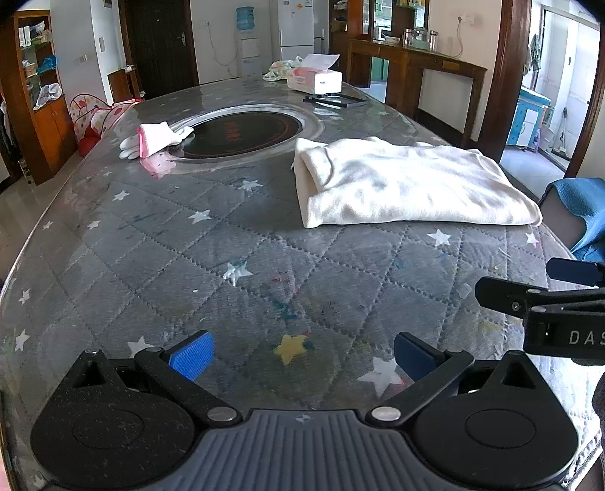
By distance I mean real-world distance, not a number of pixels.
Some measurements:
the spot at pixel (502, 402)–the spot at pixel (144, 199) distance: 0.363 m.
the spot at pixel (502, 402) camera range: 0.051 m.
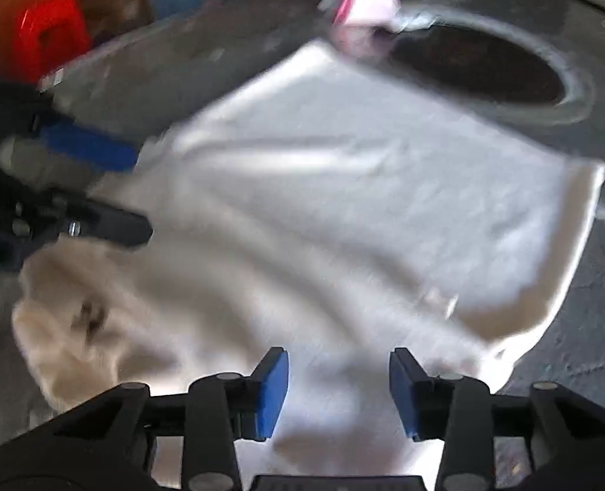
the spot at pixel (545, 167)–the spot at pixel (462, 56) distance: 0.220 m.
the spot at pixel (416, 149) camera range: 0.293 m.
